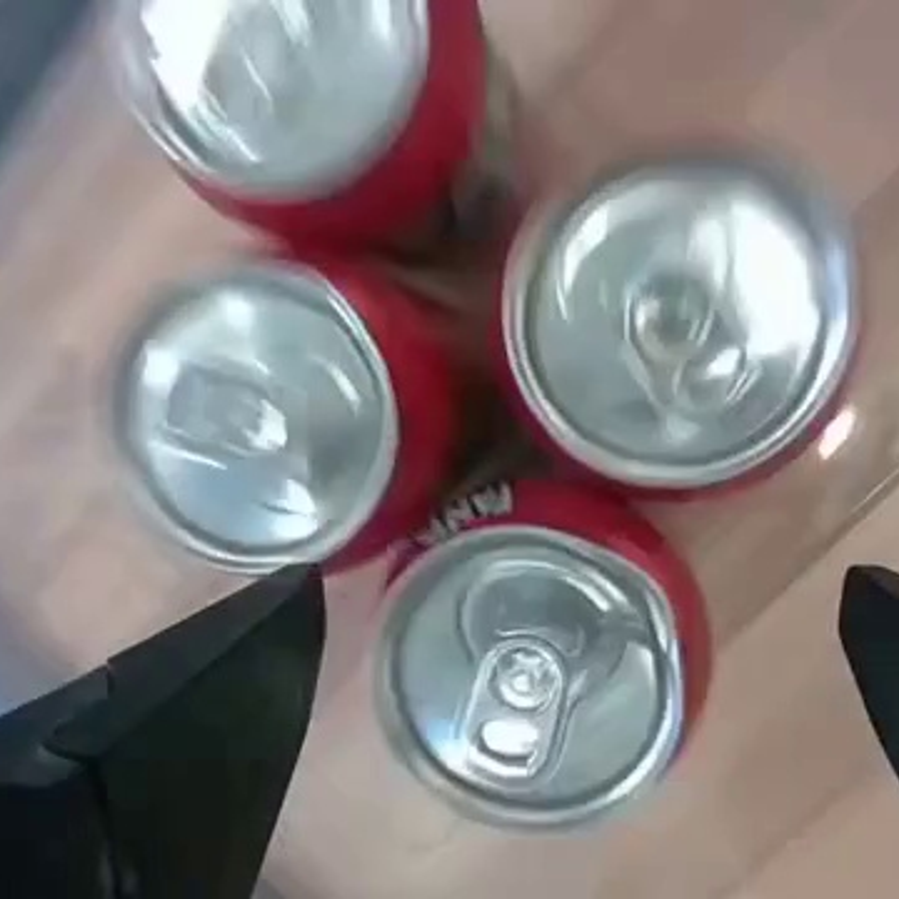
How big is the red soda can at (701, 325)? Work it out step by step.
Actual size ≈ 5.7 cm
Edge pixels: (498, 325), (857, 325)
Apparent size = 857 − 498 = 359 px
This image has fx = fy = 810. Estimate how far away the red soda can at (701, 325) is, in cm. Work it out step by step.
Depth = focal length × actual size ÷ apparent size = 810 × 5.7 ÷ 359 = 12.9 cm
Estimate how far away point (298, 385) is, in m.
0.139
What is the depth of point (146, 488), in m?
0.147
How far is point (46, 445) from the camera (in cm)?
28.3
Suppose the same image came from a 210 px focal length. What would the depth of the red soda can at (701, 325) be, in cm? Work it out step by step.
Depth = focal length × actual size ÷ apparent size = 210 × 5.7 ÷ 359 = 3.3 cm
